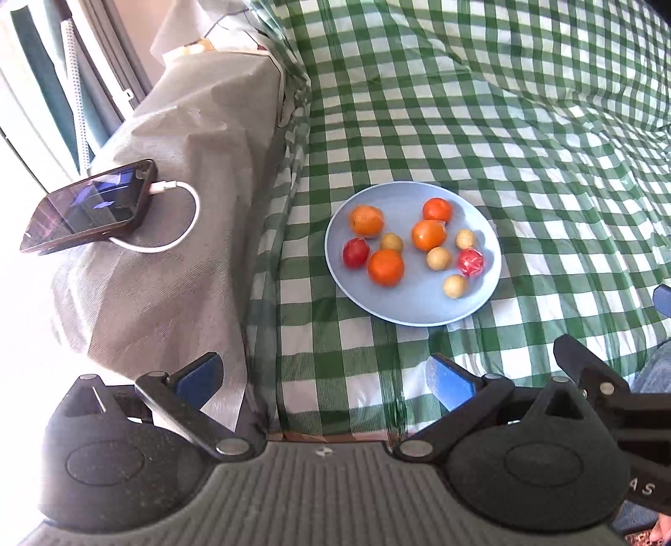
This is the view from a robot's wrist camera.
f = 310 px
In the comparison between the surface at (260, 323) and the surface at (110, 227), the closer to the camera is the surface at (110, 227).
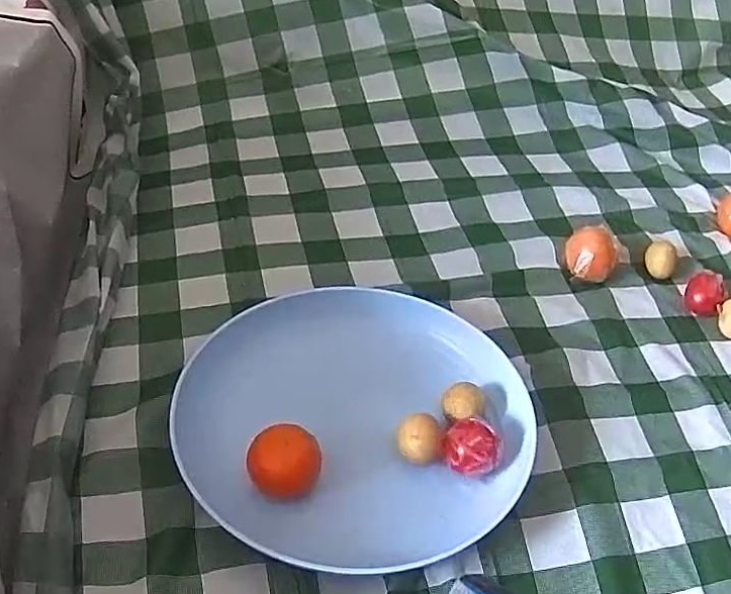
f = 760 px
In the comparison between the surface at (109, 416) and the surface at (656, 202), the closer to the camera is the surface at (109, 416).
